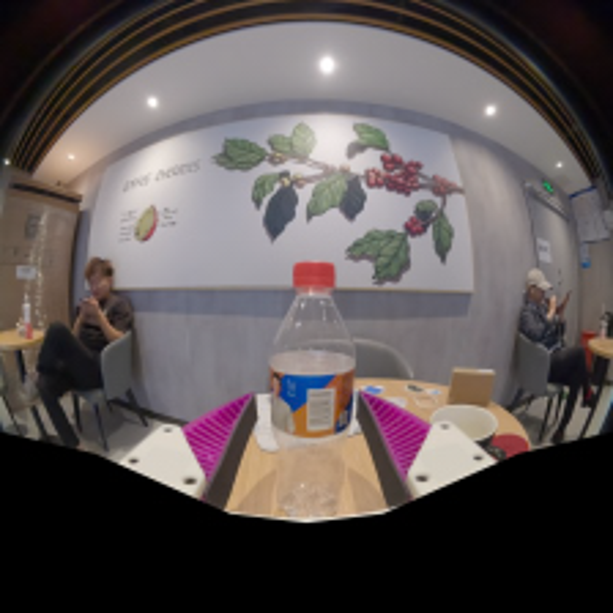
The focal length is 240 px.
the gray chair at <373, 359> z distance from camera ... 44.8 in
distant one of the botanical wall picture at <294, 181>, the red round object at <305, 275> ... the botanical wall picture
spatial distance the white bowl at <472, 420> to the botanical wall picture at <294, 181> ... 56.2 in
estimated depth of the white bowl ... 7.8 in
